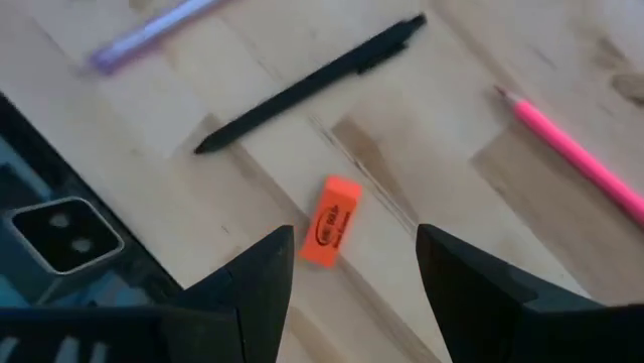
- Does moving the gripper forward 2 inches result in the fingertips passing the black pen seen at (313, 86)? True or false?
- False.
- If the black pen seen at (313, 86) were moved to the right, would it end up farther from the gripper? True or false?
- False.
- Would the gripper's fingertips need to travel 5 inches or less in a straight line to reach the orange eraser seen at (332, 235)? True or false?
- True.
- In the image, is the orange eraser seen at (332, 235) down or up with respect to the black pen seen at (313, 86)?
- Down.
